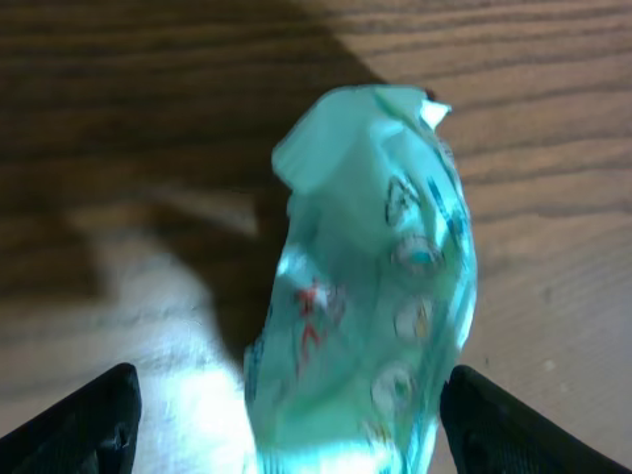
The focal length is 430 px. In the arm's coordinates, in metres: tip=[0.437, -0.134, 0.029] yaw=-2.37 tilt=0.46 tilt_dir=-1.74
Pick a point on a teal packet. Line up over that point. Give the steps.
Teal packet: at (352, 356)
Going straight down, the gripper lands at: (280, 383)
Error right in the picture ≈ 0.017 m
Error up in the picture ≈ 0.004 m
Picture right, in the arm's axes = (cos(yaw), sin(yaw)) = (cos(-2.37), sin(-2.37)) = (-0.717, -0.697)
Picture up, in the arm's axes = (-sin(yaw), cos(yaw)) = (0.697, -0.717)
Move = error right · picture right + error up · picture up = 0.017 · (-0.717, -0.697) + 0.004 · (0.697, -0.717) = (-0.009, -0.015) m
Target = tip + move = (0.437, -0.134) + (-0.009, -0.015) = (0.428, -0.149) m
Distance to move = √((-0.009)² + (-0.015)²) = 0.017 m
Lined up to begin with (within 0.02 m)? 0.017 < 0.02, so yes
